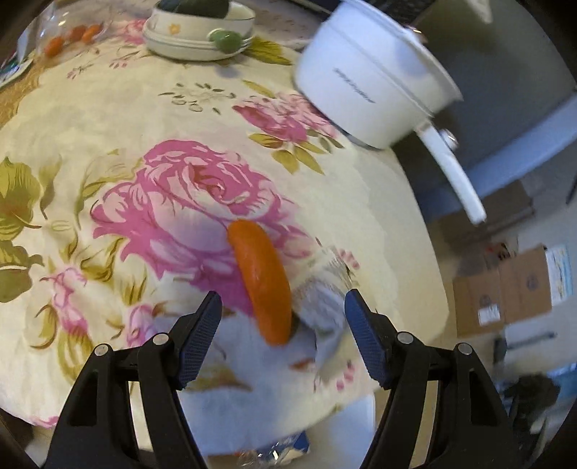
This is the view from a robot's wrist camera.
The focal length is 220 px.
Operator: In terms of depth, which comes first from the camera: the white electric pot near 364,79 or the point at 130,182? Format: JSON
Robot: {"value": "point at 130,182"}
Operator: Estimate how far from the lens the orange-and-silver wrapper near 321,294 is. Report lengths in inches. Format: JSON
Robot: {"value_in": 6.2}
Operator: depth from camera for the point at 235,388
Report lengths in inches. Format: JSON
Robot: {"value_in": 4.8}
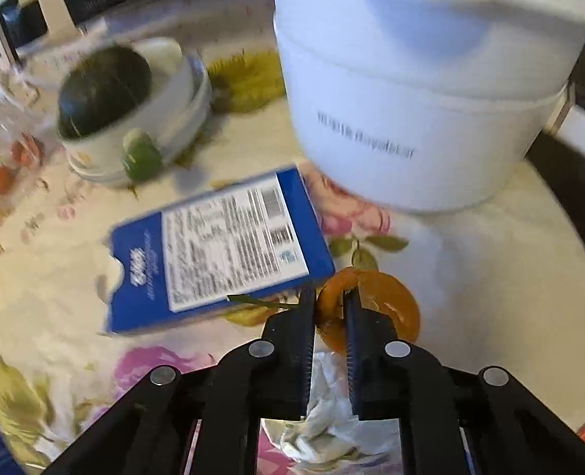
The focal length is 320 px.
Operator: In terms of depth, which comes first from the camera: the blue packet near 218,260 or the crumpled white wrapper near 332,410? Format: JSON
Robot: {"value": "crumpled white wrapper"}
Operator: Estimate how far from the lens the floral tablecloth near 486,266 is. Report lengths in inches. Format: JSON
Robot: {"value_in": 7.9}
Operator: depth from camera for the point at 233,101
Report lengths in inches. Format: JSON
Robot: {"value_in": 12.6}
